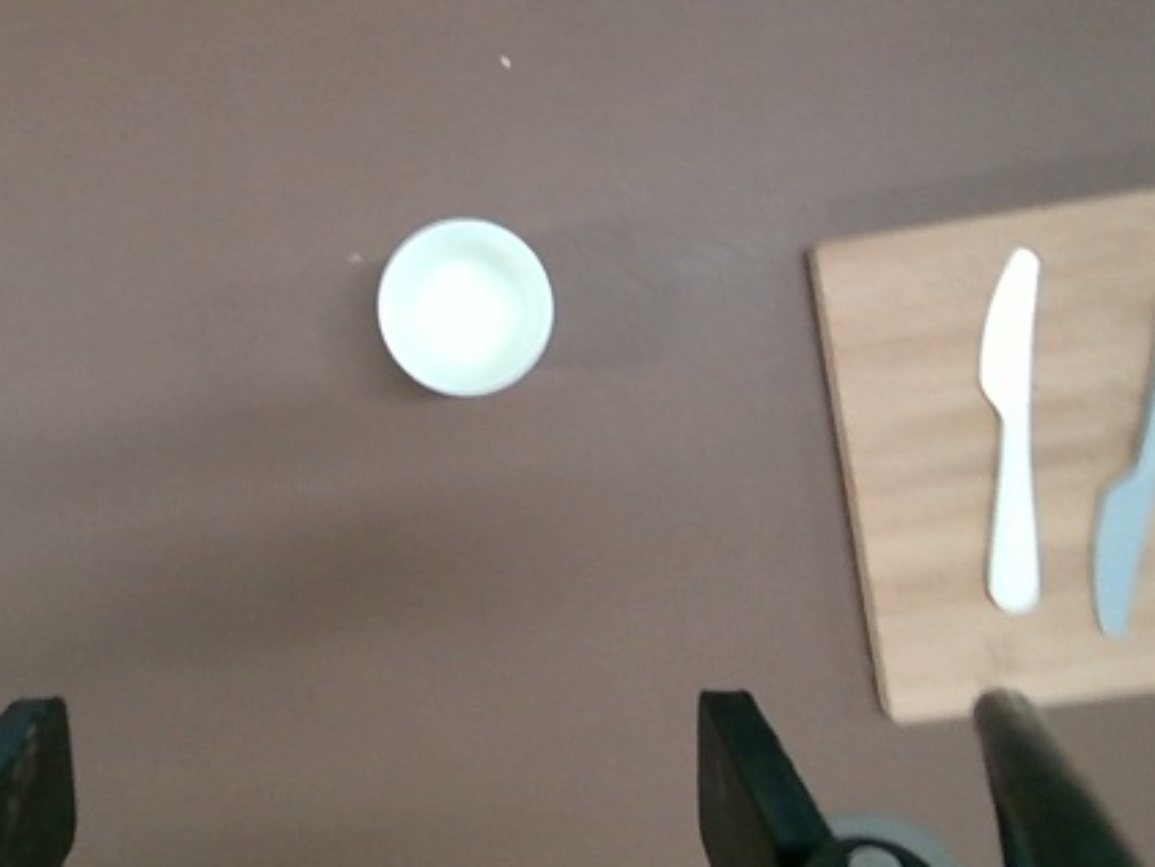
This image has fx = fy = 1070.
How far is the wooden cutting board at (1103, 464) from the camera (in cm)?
52.0
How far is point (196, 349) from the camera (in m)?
0.56
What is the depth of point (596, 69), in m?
0.54
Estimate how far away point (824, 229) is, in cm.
53.5
